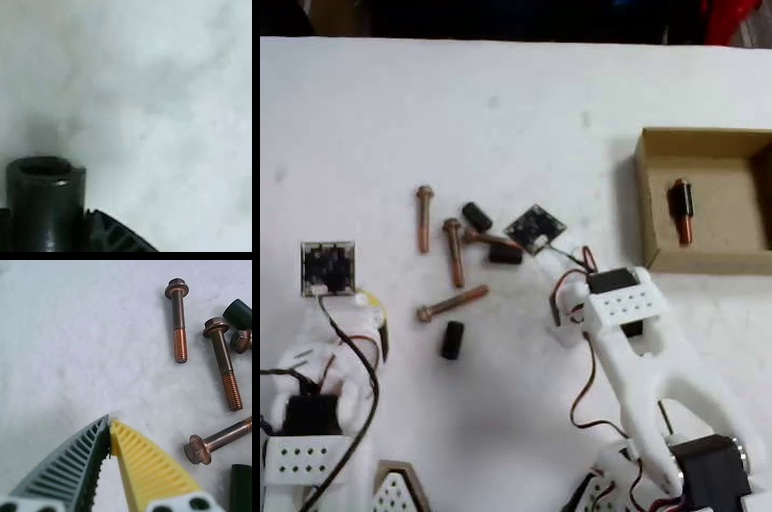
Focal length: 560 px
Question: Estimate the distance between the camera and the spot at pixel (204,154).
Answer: 129 millimetres

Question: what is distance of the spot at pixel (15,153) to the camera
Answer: 120 millimetres

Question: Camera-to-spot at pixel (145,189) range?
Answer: 128 millimetres

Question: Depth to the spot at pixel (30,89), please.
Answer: 118 millimetres

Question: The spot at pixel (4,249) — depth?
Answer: 113 millimetres

